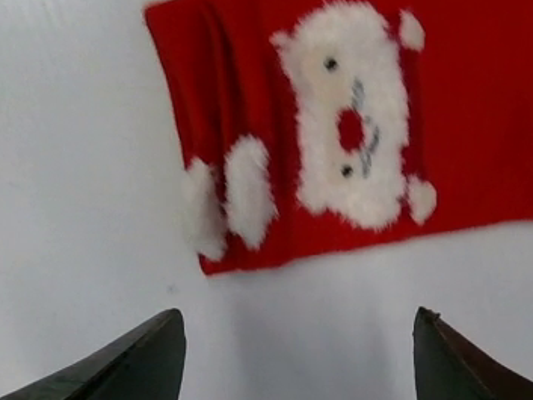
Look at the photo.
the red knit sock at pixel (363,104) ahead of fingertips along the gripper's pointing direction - 2.2 inches
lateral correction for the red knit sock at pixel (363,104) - right
